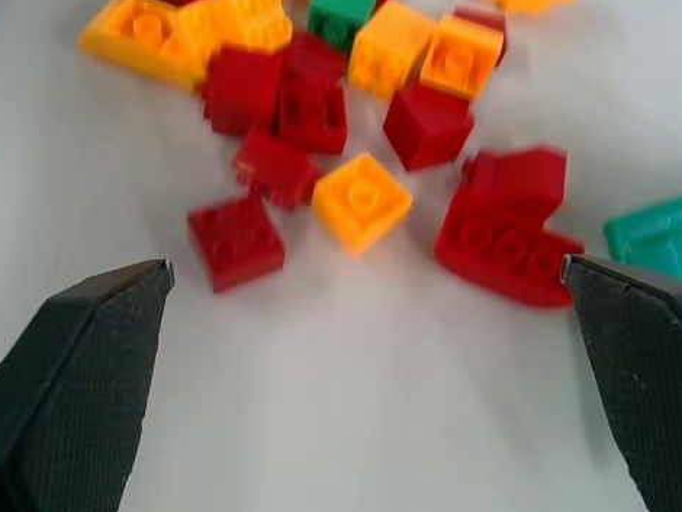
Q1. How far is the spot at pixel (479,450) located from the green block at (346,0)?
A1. 8.1 inches

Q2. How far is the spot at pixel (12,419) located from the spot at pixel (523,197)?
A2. 7.7 inches

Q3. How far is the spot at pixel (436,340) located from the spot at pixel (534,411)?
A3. 1.7 inches

